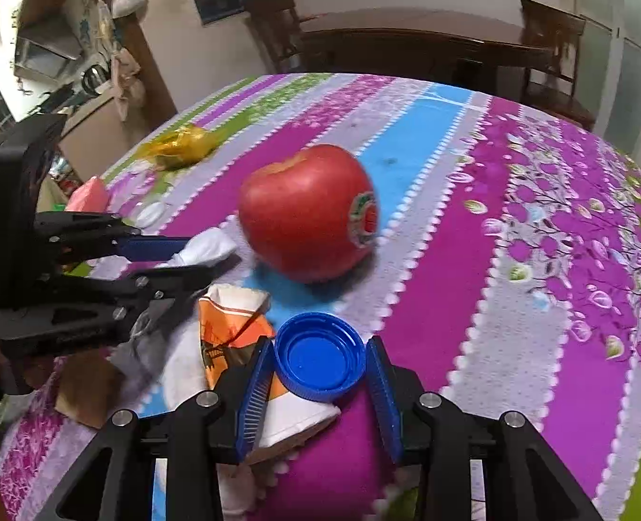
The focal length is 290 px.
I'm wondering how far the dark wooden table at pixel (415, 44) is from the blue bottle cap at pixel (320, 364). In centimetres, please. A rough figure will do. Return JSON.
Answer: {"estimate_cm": 85}
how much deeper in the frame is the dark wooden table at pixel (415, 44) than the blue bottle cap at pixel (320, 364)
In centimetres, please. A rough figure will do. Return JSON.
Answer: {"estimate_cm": 50}
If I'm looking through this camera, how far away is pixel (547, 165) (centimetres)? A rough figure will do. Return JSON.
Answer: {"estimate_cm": 20}
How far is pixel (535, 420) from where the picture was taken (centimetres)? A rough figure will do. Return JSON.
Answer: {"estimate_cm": 10}
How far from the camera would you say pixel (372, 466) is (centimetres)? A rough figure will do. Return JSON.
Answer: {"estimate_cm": 10}
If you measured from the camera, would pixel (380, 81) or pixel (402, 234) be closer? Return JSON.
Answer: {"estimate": "pixel (402, 234)"}
